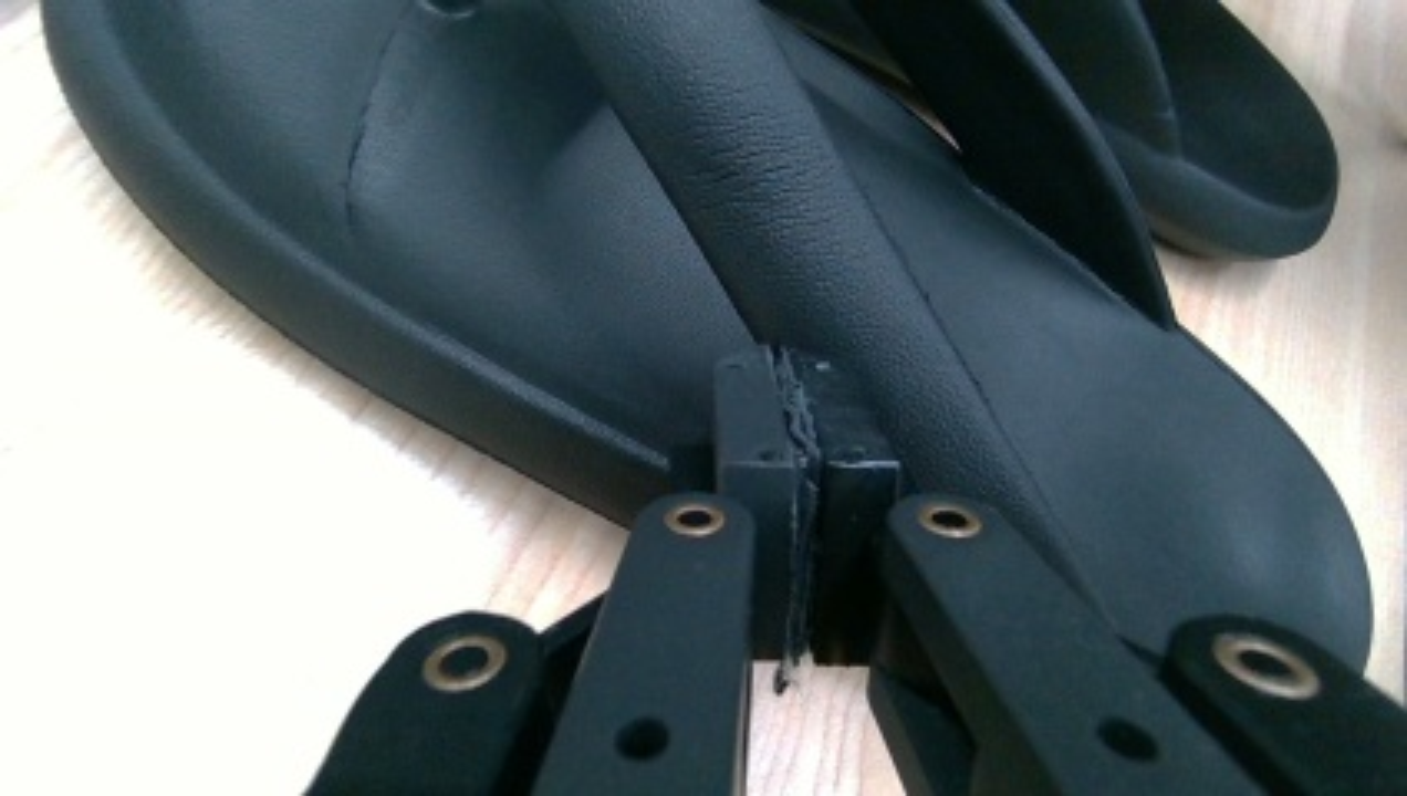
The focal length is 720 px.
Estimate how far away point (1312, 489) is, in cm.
18.5
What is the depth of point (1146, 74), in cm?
19.6
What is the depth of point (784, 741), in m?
0.127
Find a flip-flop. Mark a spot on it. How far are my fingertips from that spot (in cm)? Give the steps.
Where the fingertips would meet: pixel (768, 410), depth ≈ 11.2 cm
Flip-flop: pixel (379, 157), depth ≈ 12.2 cm
Forward = object depth − fingertip depth = 12.2 − 11.2 = 1.0 cm
Right of the fingertips ≈ -6.5 cm
Down from the fingertips ≈ -4.3 cm
Distance = √(forward² + right² + down²) = √(1.0² + (-6.5)² + (-4.3)²) = 7.9 cm
